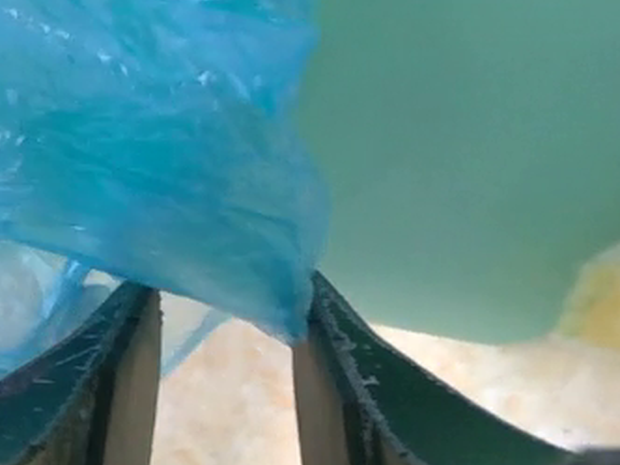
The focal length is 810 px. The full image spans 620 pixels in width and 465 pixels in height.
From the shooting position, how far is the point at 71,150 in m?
0.118

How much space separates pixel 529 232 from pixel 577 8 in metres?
0.084

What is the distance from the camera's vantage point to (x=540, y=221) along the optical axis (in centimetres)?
25.9

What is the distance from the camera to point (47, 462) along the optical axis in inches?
2.58

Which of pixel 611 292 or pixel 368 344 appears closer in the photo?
pixel 368 344

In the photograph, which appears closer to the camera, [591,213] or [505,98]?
[505,98]

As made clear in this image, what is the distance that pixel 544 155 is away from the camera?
23.2cm

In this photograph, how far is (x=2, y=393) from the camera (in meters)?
0.088

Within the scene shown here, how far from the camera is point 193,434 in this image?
45.6 cm

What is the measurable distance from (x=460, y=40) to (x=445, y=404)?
0.106 m

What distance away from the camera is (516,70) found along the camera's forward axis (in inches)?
7.67

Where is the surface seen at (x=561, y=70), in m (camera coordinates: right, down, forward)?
(0.063, -0.042, 0.208)

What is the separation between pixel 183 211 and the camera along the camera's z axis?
124mm

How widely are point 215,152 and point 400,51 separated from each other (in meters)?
0.059

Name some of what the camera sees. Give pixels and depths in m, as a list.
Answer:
- bag (55, 40): 0.116 m
- bin (538, 55): 0.197 m

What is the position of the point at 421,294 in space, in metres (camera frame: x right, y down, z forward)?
(0.033, 0.018, 0.248)

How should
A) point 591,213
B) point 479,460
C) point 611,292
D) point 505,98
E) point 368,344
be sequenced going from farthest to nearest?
point 591,213, point 611,292, point 505,98, point 368,344, point 479,460

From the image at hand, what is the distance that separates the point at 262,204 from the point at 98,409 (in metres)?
0.052
